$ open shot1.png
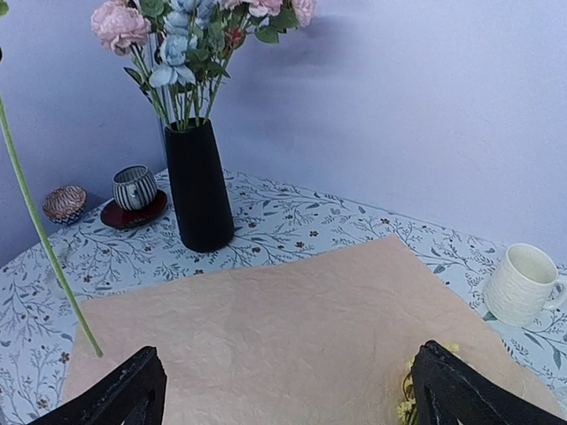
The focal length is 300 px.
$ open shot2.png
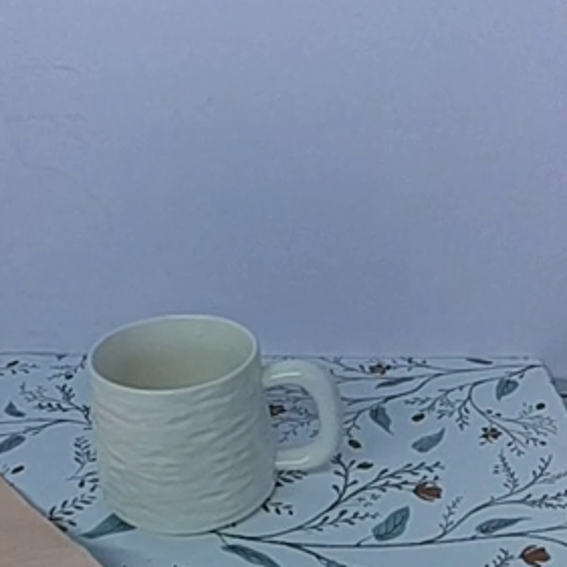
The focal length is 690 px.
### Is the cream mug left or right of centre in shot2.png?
Left

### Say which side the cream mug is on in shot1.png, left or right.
Right

